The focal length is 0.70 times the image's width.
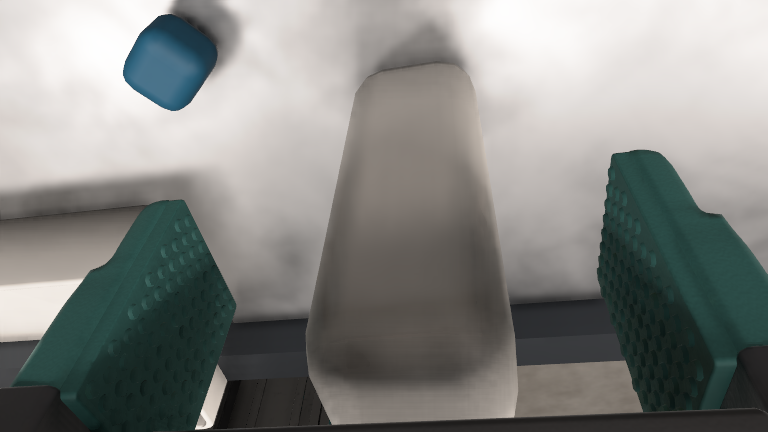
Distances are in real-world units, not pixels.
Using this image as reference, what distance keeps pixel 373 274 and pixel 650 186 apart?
2.44 inches

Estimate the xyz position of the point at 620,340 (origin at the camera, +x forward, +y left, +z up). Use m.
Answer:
(0.119, -0.052, -0.027)

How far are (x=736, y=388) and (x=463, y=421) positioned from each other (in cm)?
3.9

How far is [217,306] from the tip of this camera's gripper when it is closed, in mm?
49

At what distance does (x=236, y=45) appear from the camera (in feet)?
0.74

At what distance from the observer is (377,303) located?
0.398ft

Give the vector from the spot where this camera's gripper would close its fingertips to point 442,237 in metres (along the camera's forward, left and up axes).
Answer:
(0.003, -0.011, 0.000)

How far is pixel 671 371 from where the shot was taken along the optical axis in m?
0.09

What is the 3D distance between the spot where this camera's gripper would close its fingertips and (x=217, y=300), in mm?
48

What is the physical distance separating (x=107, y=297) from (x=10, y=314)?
0.31 m

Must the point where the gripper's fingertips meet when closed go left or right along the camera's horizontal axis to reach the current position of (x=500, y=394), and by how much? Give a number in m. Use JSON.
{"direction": "right", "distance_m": 0.023}

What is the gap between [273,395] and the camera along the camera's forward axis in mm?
699

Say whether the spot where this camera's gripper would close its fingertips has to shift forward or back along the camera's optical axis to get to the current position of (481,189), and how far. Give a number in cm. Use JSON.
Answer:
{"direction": "forward", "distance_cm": 2.4}

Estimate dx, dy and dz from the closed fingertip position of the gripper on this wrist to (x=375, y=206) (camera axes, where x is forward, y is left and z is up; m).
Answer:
(0.018, 0.006, 0.008)

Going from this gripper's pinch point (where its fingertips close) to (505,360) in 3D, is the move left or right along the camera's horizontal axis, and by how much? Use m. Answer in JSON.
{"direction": "right", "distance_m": 0.023}

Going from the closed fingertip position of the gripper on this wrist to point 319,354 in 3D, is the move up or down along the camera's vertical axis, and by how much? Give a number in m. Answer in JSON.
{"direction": "down", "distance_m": 0.025}

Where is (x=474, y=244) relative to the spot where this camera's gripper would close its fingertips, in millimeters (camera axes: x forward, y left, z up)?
(2, -19, -1)

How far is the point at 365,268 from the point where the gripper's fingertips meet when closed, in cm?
1.1

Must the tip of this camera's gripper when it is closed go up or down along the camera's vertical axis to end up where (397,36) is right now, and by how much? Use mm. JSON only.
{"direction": "up", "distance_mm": 78}

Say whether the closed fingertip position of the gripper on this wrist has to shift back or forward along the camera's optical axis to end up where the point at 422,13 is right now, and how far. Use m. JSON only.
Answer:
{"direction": "forward", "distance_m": 0.082}
